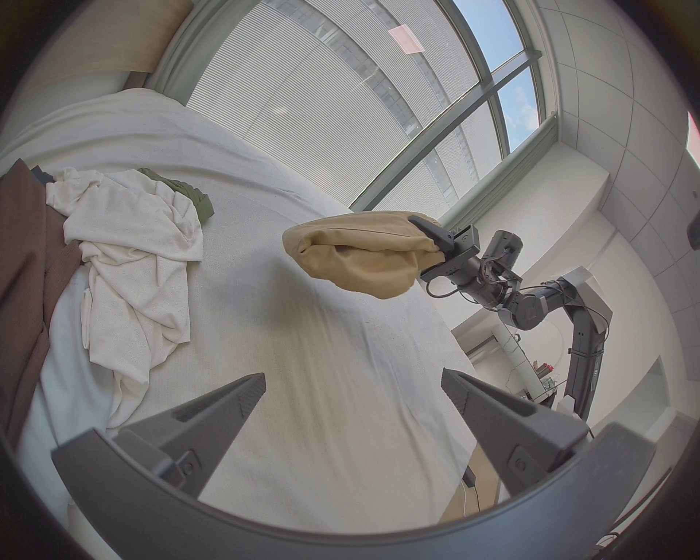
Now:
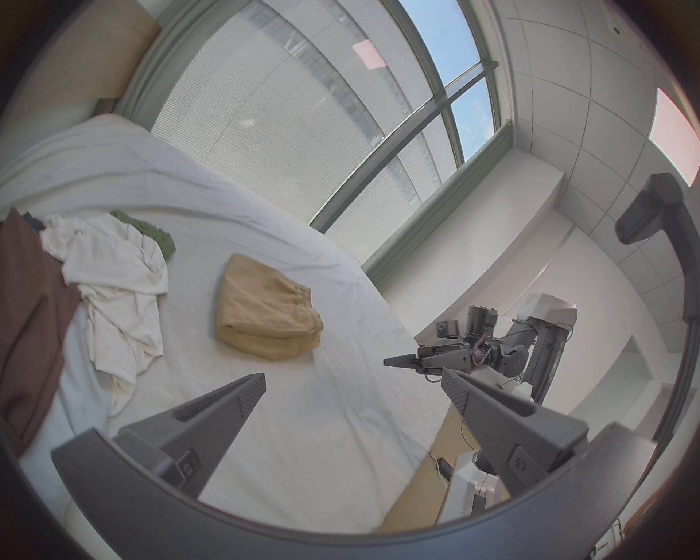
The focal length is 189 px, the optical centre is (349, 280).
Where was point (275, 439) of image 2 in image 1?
[334, 453]
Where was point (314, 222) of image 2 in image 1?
[352, 207]
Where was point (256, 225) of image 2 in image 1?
[299, 201]
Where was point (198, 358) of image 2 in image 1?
[238, 347]
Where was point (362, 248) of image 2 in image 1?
hidden
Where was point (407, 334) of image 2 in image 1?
[446, 328]
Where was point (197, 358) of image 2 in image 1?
[237, 347]
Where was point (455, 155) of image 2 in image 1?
[501, 145]
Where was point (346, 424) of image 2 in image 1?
[404, 429]
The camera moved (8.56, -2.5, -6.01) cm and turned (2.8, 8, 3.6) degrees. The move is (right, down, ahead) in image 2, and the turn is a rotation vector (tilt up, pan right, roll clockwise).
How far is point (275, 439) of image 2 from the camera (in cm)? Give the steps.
Same point in image 1: (334, 453)
Lens distortion: too large to triangulate
Depth: about 22.8 cm
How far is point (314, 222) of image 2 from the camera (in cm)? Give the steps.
Same point in image 1: (352, 207)
Lens distortion: small
With the camera's turn undone = (352, 207) rotated by (-2.8, -8, -3.6) degrees = (321, 218)
Parallax in x = 321 - 314 = 7 px, too small to triangulate
Depth: about 154.4 cm
